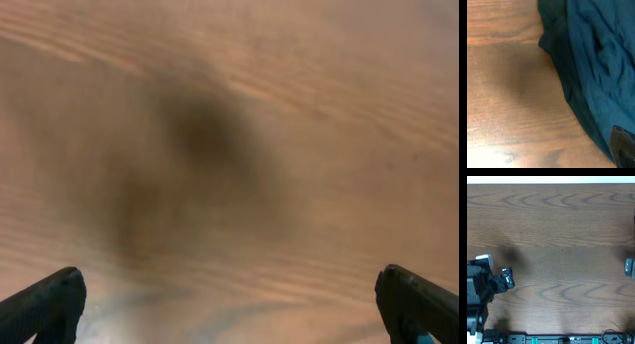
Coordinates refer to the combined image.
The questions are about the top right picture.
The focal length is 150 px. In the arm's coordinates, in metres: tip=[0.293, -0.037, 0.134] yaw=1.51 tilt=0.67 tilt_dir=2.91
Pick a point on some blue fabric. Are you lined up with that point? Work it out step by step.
Blue fabric: pixel (628, 60)
Spot straight below the gripper: (521, 126)
Gap right in the image ≈ 0.170 m
Gap up in the image ≈ 0.105 m
Image right, in the arm's axes = (cos(yaw), sin(yaw)) = (cos(1.51), sin(1.51)) = (0.061, 0.998)
Image up, in the arm's axes = (-sin(yaw), cos(yaw)) = (-0.998, 0.061)
Move = gap right · image right + gap up · image up = 0.170 · (0.061, 0.998) + 0.105 · (-0.998, 0.061) = (-0.094, 0.176) m
New position = tip + move = (0.293, -0.037) + (-0.094, 0.176) = (0.199, 0.139) m
Distance to move = √((-0.094)² + 0.176²) = 0.200 m
Lined up (within 0.02 m)? 0.200 ≥ 0.02, so no
